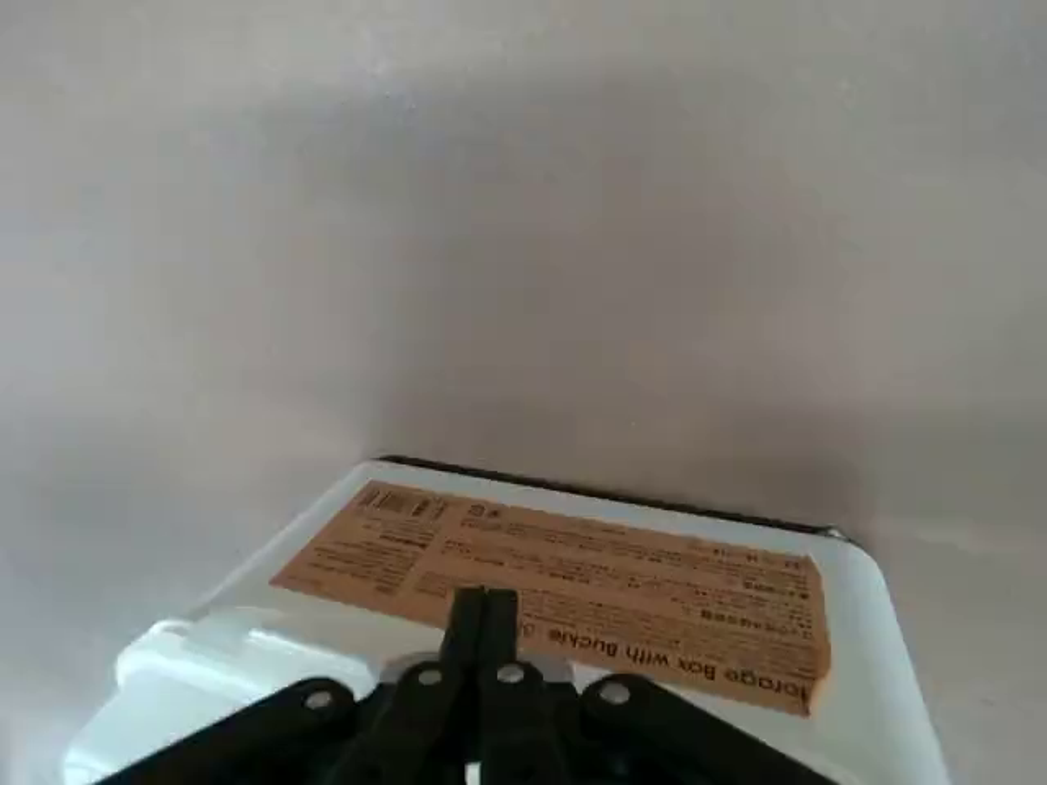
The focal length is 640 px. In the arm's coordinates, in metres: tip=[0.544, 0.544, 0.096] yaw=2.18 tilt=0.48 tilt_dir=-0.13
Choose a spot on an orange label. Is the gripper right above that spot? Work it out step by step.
Orange label: at (571, 569)
Spot straight below the gripper: (582, 444)
Error right in the picture: about 0.010 m
Error up in the picture: about -0.013 m
Picture right, in the arm's axes = (cos(yaw), sin(yaw)) = (cos(2.18), sin(2.18)) = (-0.572, 0.820)
Picture up, in the arm's axes = (-sin(yaw), cos(yaw)) = (-0.820, -0.572)
Move = error right * picture right + error up * picture up = 0.010 * (-0.572, 0.820) + (-0.013) * (-0.820, -0.572) = (0.005, 0.016) m
Goal = tip + move = (0.544, 0.544) + (0.005, 0.016) = (0.549, 0.560) m
Length of the move = sqrt(0.005^2 + 0.016^2) = 0.017 m
Lined up (within 0.02 m)? 0.017 < 0.02, so yes
